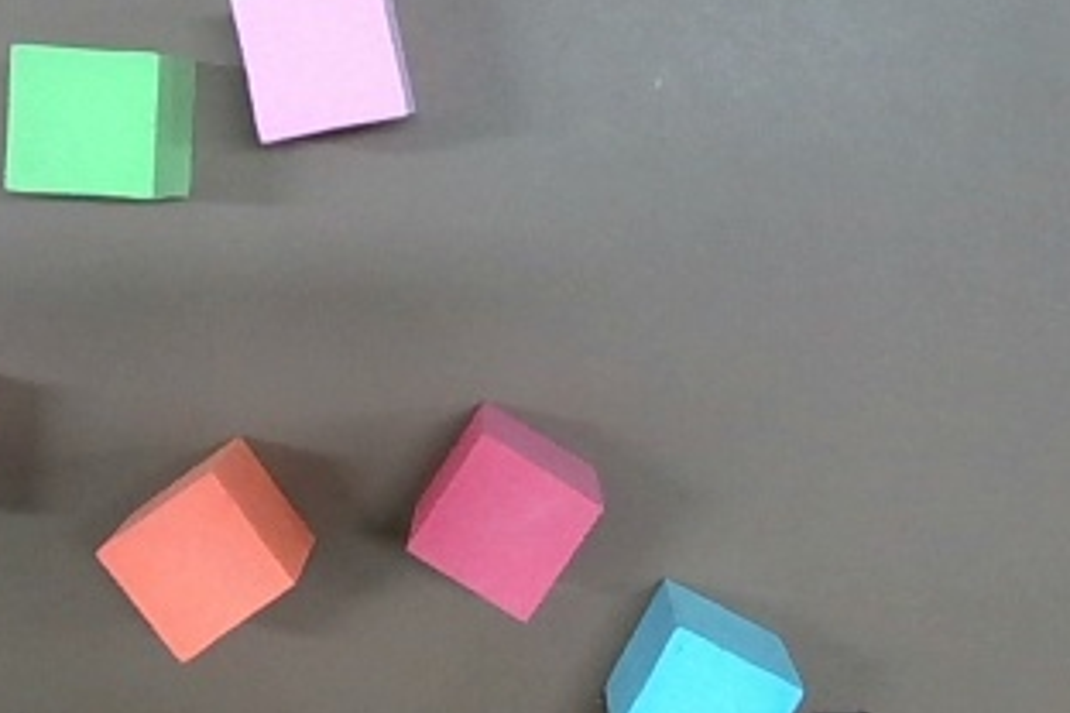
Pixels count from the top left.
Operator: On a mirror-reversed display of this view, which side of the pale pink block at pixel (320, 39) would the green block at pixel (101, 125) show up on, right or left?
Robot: right
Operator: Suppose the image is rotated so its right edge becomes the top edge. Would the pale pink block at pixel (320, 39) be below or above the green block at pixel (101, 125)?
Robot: above
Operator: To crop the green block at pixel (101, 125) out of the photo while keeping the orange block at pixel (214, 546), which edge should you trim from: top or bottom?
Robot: top
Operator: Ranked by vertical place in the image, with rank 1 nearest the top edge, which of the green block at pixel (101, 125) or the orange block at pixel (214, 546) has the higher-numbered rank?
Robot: the orange block
